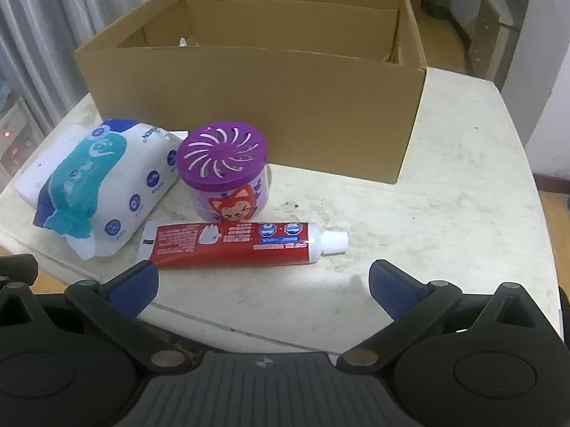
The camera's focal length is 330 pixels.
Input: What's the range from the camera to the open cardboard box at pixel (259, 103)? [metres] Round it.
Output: 0.25 m
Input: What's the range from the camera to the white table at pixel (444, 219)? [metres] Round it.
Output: 0.24 m
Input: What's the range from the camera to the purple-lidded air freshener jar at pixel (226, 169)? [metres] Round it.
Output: 0.21 m
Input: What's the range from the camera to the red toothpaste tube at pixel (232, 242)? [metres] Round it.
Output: 0.22 m
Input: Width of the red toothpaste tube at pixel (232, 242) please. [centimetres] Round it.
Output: 3 cm
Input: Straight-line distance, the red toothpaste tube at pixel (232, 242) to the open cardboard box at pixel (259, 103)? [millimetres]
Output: 107 mm
